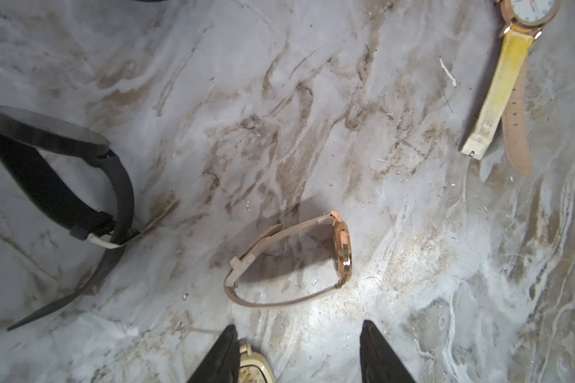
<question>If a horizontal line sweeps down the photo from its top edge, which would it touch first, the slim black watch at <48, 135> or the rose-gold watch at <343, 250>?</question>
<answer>The slim black watch.</answer>
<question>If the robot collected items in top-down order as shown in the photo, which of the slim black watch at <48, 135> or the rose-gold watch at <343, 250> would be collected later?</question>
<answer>The rose-gold watch.</answer>
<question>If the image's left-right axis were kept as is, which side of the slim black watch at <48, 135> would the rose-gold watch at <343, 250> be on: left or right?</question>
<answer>Right.</answer>
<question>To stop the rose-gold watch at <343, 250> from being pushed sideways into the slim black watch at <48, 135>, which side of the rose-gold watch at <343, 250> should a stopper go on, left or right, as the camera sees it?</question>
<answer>Left.</answer>
